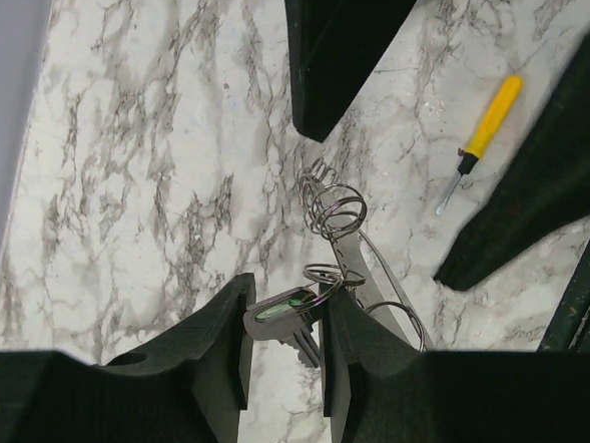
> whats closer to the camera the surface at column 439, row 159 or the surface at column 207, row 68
The surface at column 439, row 159.
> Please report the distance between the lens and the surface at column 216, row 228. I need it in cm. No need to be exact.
49cm.
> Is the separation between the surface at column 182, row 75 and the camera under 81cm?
Yes.
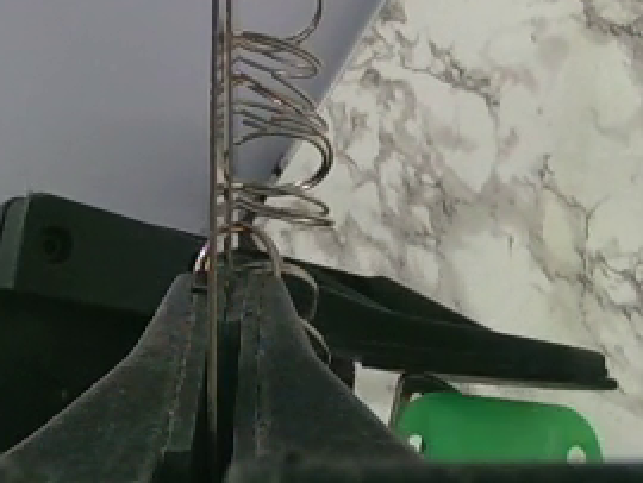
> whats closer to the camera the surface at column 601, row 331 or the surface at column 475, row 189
The surface at column 601, row 331.
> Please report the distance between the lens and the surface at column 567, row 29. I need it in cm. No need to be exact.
58cm.
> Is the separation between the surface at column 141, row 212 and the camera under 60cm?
No.
